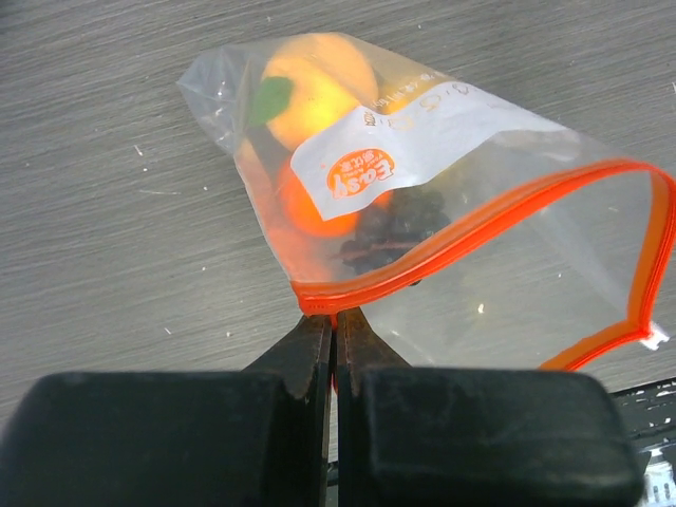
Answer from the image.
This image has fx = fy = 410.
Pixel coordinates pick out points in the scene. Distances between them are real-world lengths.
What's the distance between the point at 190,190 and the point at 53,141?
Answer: Straight line: 12.8 centimetres.
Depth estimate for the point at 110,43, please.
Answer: Maybe 35.2 centimetres.
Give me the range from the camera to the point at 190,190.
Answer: Roughly 36.9 centimetres from the viewpoint.
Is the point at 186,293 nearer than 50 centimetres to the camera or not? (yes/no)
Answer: Yes
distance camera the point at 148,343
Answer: Approximately 38.7 centimetres.
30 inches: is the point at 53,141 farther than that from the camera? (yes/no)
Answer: No
